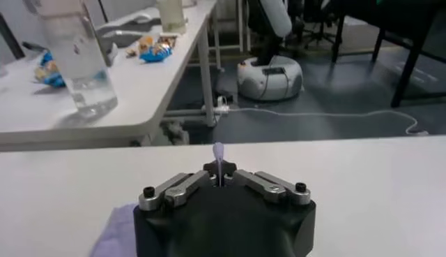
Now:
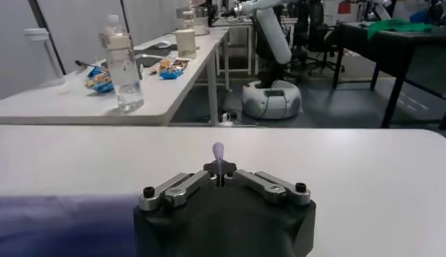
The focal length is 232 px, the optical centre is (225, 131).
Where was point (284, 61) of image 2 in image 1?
[283, 34]
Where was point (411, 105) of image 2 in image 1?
[419, 77]
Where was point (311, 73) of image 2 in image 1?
[307, 47]
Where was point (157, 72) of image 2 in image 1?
[136, 54]
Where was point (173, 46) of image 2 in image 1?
[155, 20]
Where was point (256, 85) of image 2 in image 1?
[252, 63]
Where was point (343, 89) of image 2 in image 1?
[343, 63]
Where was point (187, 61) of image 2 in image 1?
[175, 37]
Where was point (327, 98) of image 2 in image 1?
[328, 73]
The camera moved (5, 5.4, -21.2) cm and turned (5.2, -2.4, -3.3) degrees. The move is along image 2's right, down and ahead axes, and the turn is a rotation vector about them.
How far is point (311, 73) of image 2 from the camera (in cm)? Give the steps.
Match in image 1: (307, 47)
Lens distortion: small
Without the rotation = (307, 47) rotated by (-5.2, 2.4, 3.3) degrees = (320, 74)
Disparity in x = 320 - 311 = 9 px, too small to triangulate
Depth by eye ≈ 346.9 cm
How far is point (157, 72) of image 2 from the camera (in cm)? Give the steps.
Match in image 1: (136, 54)
Lens distortion: small
Without the rotation = (136, 54) rotated by (-5.2, 2.4, 3.3) degrees = (153, 73)
Disparity in x = 153 - 157 = -4 px, too small to triangulate
Depth by eye ≈ 95.4 cm
